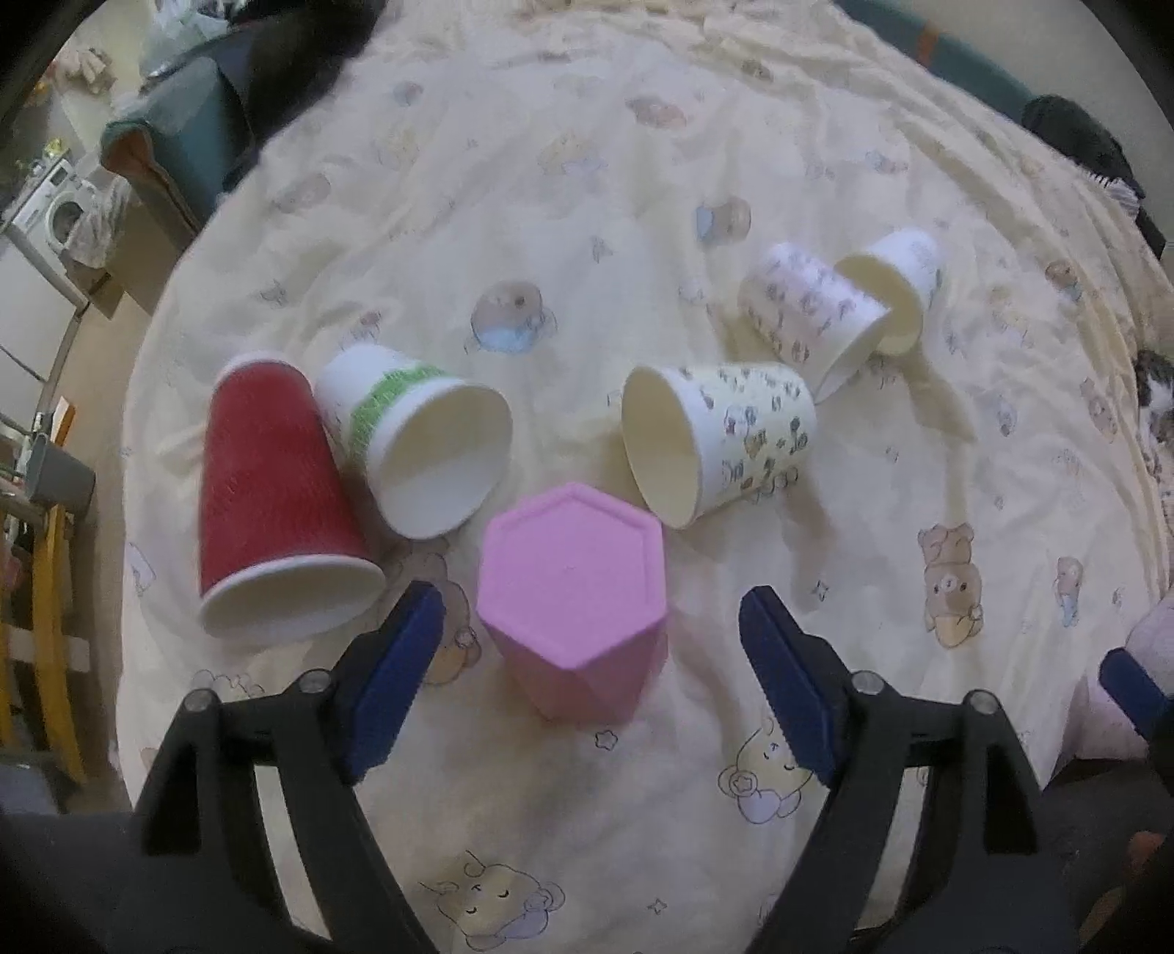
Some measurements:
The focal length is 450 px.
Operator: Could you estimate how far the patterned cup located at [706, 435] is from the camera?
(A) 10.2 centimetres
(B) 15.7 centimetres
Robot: (B)
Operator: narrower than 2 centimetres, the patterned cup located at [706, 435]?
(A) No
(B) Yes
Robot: (A)
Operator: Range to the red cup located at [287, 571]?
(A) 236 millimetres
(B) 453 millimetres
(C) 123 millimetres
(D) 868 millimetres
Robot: (C)
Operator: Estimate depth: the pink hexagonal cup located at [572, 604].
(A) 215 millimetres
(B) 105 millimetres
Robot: (B)
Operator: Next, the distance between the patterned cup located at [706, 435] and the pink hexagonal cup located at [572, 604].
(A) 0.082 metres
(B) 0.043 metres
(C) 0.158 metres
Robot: (A)
